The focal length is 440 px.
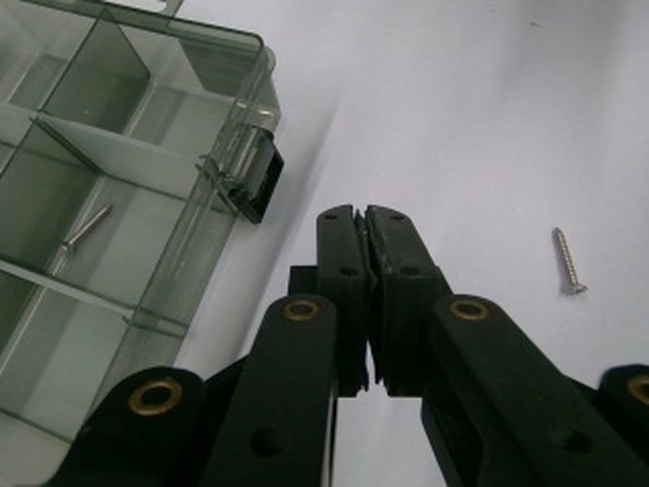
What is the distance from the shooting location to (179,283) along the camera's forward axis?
141 millimetres

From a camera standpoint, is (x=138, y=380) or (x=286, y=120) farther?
(x=286, y=120)

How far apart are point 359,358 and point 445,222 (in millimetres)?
95

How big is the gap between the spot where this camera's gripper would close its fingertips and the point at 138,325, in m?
0.07

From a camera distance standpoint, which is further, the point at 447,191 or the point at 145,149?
the point at 447,191

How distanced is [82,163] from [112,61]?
0.134 ft

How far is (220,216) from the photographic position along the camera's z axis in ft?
0.50

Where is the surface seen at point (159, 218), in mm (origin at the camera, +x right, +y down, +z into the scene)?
(-65, -10, 175)

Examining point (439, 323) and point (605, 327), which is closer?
point (439, 323)

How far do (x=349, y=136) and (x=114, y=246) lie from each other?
0.10 meters

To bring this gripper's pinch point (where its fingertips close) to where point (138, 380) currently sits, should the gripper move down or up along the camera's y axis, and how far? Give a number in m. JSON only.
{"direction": "down", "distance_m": 0.018}

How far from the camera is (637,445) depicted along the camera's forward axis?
54 mm

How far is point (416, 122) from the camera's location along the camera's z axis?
7.06 inches

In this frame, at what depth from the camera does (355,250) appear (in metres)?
0.09

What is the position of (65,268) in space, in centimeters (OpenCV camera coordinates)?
(-10.1, 1.0, 17.2)

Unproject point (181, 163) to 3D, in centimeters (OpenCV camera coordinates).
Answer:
(-4.4, -2.5, 13.7)

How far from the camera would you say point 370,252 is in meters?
0.09

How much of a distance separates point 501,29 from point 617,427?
0.18 m

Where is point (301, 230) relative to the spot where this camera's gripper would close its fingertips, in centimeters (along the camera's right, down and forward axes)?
(-2.0, -0.7, 5.8)

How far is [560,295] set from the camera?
0.501ft

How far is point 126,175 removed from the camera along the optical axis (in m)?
0.17

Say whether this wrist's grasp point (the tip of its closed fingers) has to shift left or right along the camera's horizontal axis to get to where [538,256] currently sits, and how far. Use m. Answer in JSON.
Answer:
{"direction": "right", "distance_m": 0.066}

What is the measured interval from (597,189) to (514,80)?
0.185 feet

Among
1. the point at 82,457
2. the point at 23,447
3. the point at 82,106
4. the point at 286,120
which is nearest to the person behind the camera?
the point at 82,457

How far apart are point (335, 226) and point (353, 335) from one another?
27 mm

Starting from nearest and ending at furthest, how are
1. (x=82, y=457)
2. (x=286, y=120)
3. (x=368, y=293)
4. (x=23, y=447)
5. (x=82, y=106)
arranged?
1. (x=82, y=457)
2. (x=368, y=293)
3. (x=23, y=447)
4. (x=82, y=106)
5. (x=286, y=120)

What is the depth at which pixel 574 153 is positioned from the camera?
16.9 cm
